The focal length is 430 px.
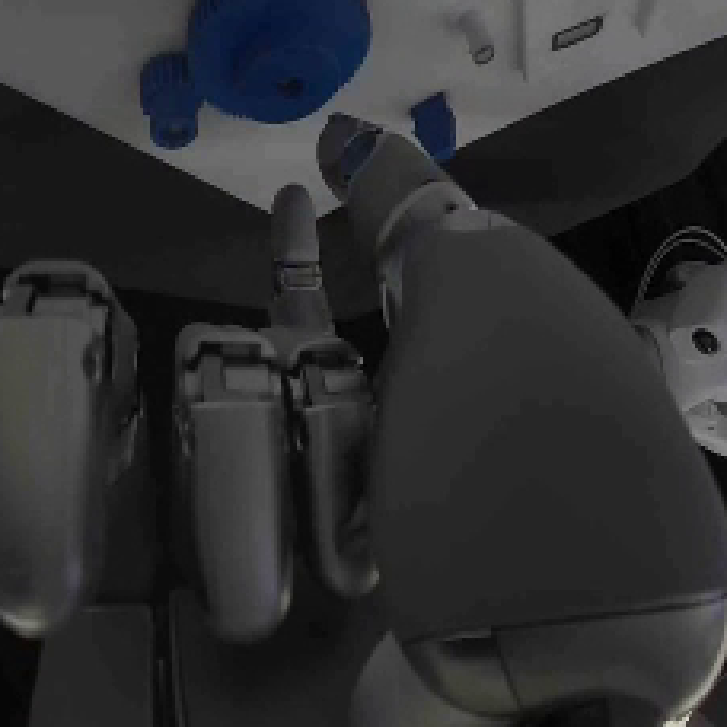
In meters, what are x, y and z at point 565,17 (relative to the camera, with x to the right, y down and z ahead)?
(0.082, -0.111, 0.138)

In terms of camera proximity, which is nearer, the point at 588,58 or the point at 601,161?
the point at 588,58

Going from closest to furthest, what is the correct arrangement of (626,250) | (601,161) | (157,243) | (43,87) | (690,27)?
(43,87) → (690,27) → (157,243) → (601,161) → (626,250)

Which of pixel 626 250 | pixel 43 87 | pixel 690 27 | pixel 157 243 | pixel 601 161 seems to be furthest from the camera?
pixel 626 250

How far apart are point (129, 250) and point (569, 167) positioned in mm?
342

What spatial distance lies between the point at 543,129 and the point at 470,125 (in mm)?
68

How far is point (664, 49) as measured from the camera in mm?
178

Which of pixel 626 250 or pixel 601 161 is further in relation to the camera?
pixel 626 250

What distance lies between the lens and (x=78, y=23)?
92 mm

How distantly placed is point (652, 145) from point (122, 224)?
0.435m

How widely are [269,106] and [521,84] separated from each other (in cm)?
13.6

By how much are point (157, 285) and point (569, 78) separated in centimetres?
29.9

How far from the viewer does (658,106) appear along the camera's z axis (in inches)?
9.99

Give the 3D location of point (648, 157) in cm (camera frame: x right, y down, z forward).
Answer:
(29.4, -16.2, 35.8)

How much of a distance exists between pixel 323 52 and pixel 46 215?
15.5 cm

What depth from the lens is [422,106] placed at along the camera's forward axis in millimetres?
184

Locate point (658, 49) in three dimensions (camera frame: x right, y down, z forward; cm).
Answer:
(16.6, -13.6, 17.7)

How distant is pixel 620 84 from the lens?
0.212 metres

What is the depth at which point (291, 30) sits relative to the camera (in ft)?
0.361

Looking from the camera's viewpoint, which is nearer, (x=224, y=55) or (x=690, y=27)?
(x=224, y=55)

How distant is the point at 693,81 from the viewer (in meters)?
0.225

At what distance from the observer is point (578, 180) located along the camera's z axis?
1.187ft

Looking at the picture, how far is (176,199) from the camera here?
0.671 ft
